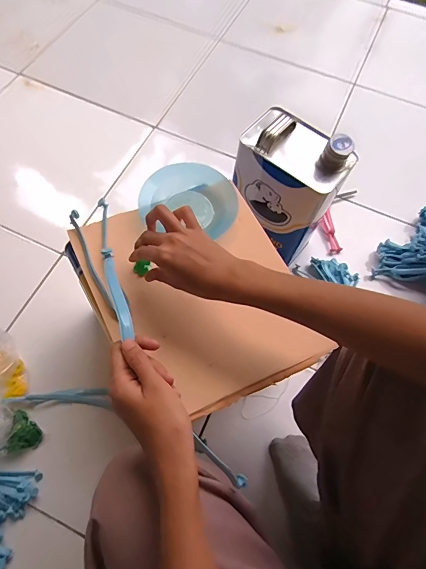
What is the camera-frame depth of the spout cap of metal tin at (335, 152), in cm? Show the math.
Opposite edges: (347, 135), (323, 174)
Physical size across the line of sight ≈ 7.0 cm
Apparent size = √((347 - 323)² + (174 - 135)²) = 46 px
Focal length ≈ 370 px
Depth = focal length · physical size / apparent size = 370 · 7.0 / 46 = 56.3 cm
